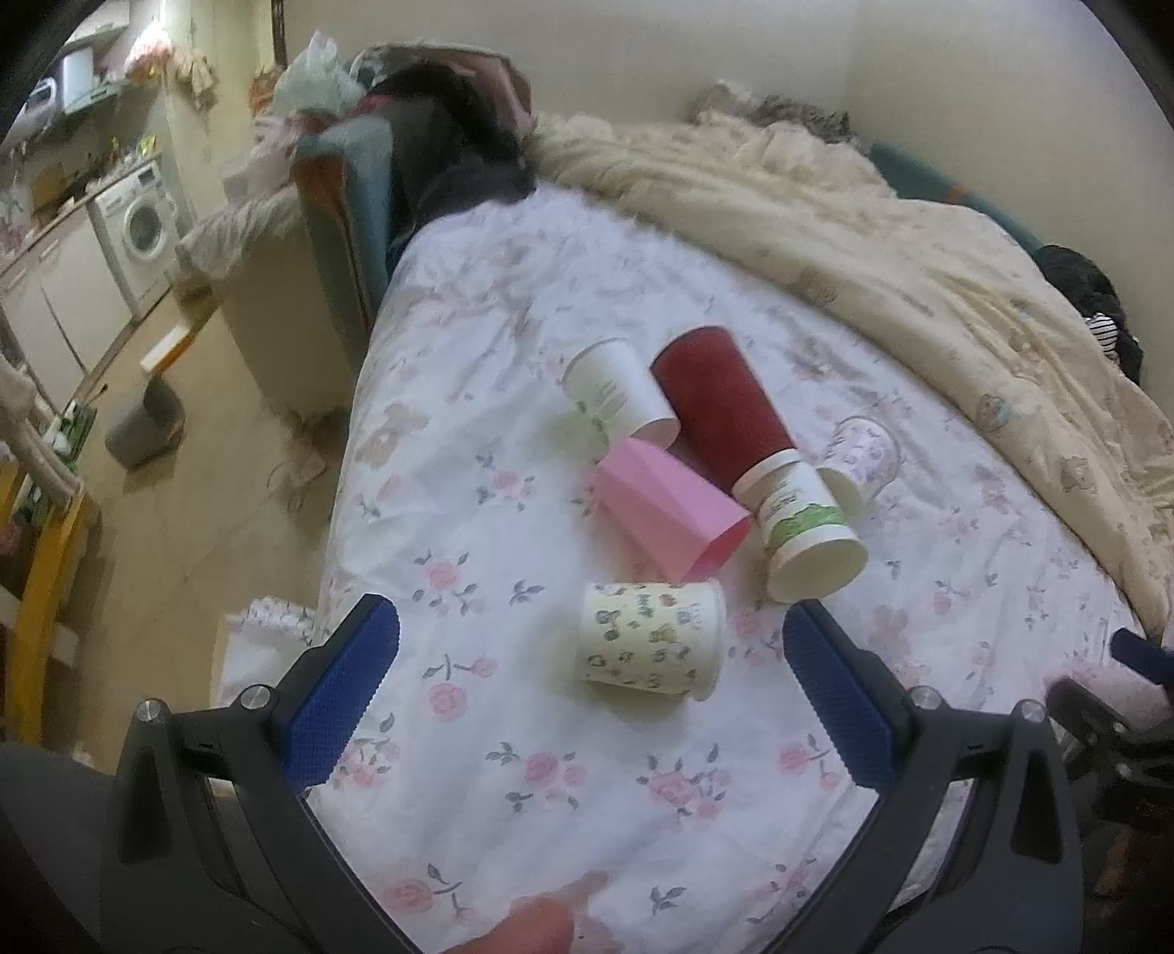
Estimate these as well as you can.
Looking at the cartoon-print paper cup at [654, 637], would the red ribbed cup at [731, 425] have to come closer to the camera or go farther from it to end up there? closer
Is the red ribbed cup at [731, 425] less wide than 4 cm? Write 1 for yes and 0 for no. 0
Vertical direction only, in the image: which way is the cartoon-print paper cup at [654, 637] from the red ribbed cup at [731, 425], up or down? down
